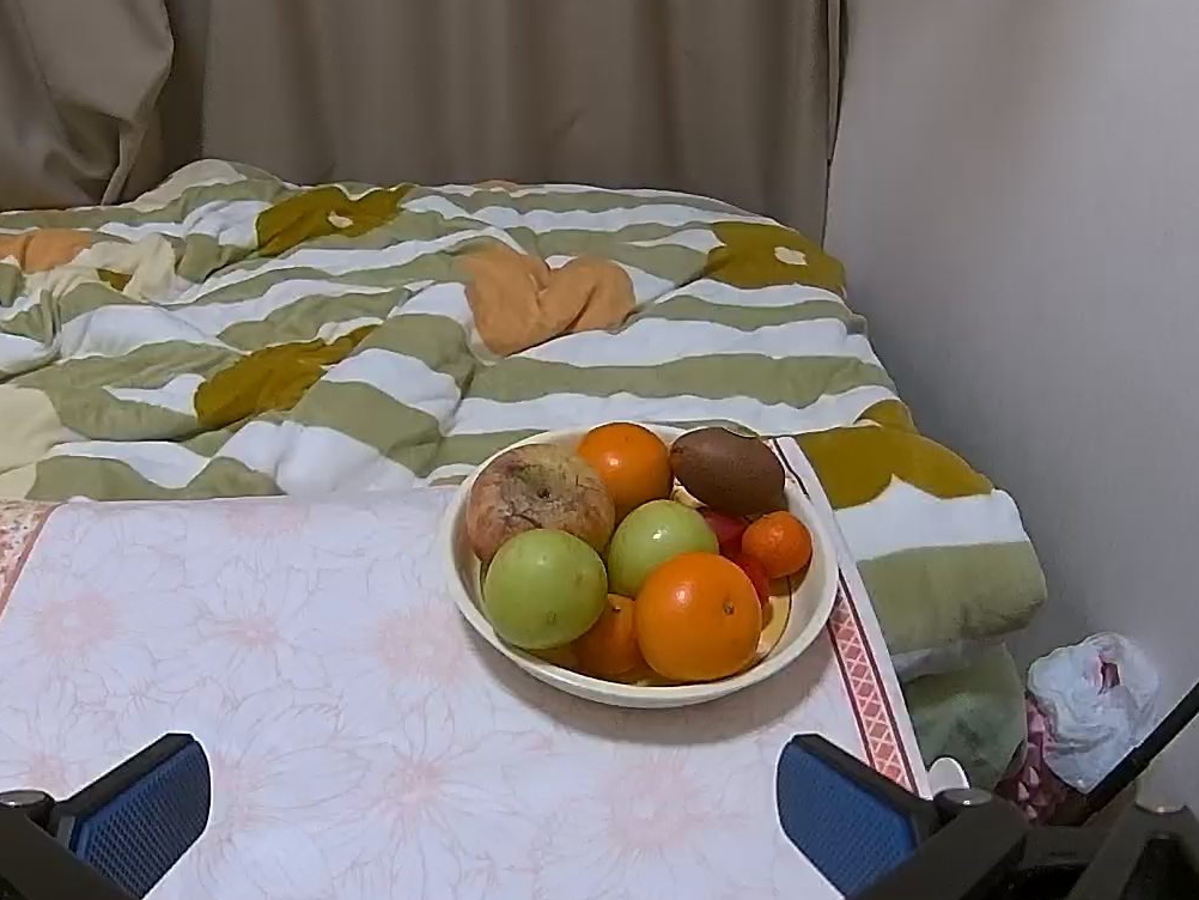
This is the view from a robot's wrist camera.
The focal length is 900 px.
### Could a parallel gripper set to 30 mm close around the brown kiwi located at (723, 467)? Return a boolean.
false

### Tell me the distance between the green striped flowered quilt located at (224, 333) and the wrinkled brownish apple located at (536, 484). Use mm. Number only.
749

